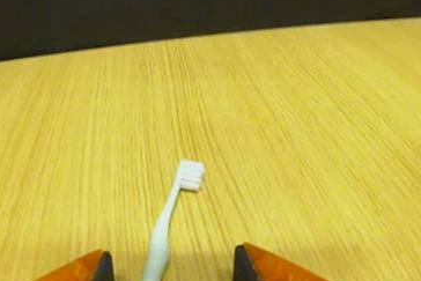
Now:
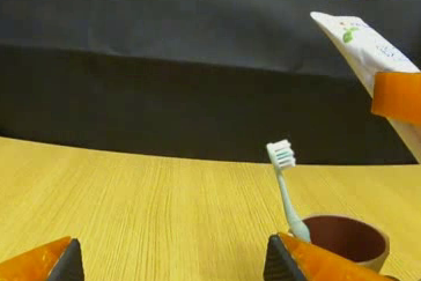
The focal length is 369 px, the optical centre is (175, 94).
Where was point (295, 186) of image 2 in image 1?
[373, 64]
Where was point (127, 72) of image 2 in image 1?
out of view
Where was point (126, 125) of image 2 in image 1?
[100, 11]
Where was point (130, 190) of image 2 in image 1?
[136, 114]
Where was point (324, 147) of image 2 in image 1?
[382, 7]
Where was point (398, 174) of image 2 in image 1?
out of view
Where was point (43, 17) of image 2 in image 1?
out of view
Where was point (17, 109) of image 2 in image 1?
out of view
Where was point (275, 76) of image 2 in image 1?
out of view
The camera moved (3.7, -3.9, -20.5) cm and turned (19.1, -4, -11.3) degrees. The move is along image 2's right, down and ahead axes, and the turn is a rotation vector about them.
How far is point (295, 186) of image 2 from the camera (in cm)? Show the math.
Same point in image 1: (373, 64)
Lens distortion: too large to triangulate
Estimated depth ≈ 51.0 cm
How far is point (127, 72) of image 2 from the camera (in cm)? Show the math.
Same point in image 1: out of view, so can't triangulate
Estimated depth ≈ 57.3 cm
